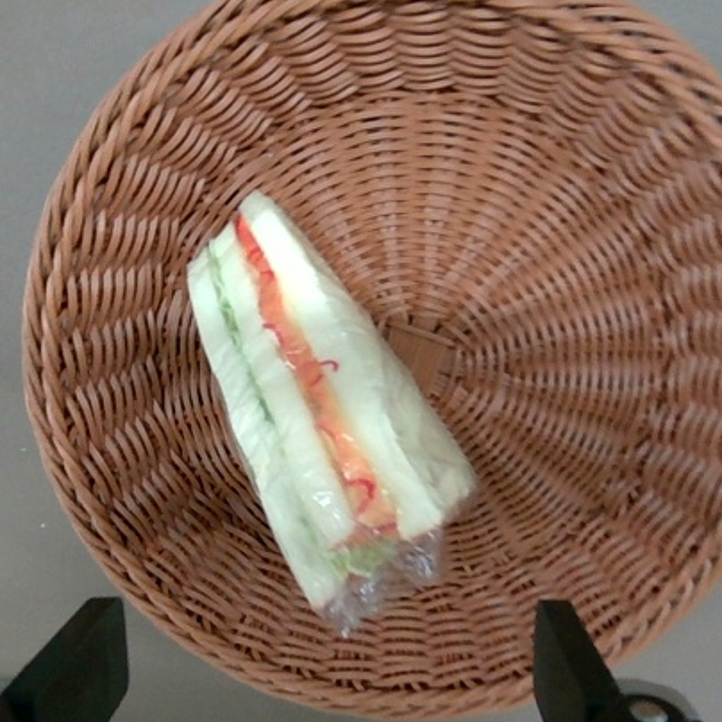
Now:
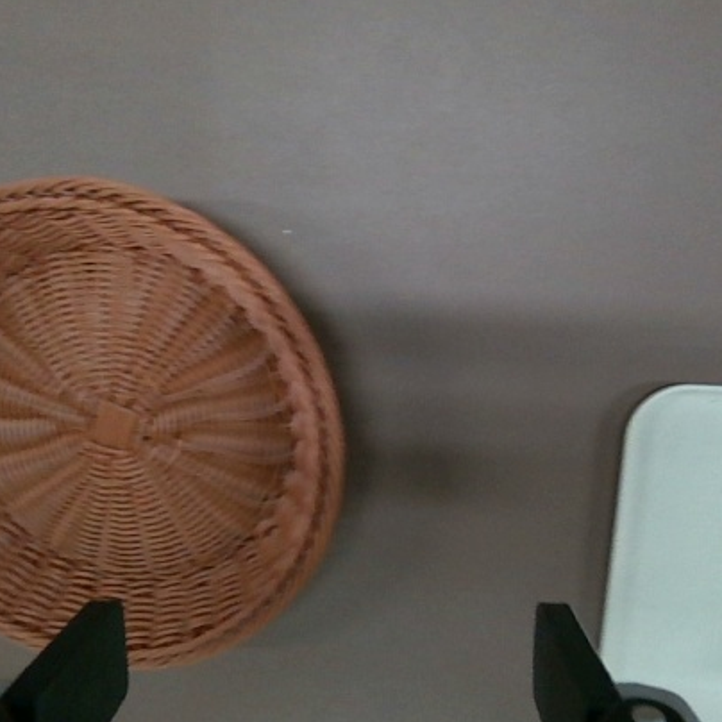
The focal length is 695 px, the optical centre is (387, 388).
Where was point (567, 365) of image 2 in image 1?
out of view
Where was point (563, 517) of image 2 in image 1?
out of view
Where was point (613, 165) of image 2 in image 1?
out of view
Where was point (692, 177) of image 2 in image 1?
out of view
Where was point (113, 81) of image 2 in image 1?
out of view
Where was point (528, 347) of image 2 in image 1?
out of view
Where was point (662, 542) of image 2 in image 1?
out of view
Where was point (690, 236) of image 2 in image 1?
out of view
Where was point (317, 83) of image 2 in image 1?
out of view
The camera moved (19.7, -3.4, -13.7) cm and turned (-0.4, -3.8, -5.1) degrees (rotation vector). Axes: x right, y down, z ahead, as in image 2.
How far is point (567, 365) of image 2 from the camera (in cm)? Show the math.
Match in image 1: out of view, so can't triangulate
Estimated depth ~ 41.5 cm
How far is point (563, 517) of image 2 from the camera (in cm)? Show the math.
Match in image 1: out of view, so can't triangulate
Estimated depth ~ 43.8 cm
